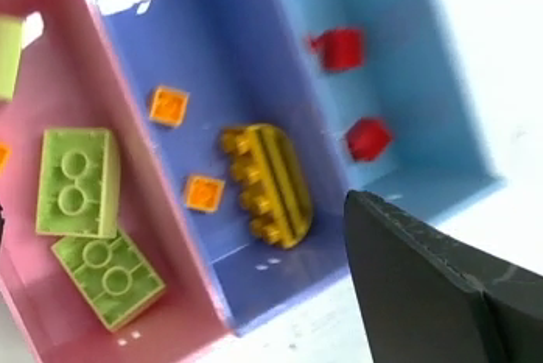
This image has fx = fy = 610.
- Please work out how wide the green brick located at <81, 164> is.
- About 0.035 meters.
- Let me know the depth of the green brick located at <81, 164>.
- About 0.274 meters.
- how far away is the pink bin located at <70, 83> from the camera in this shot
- About 0.292 meters.
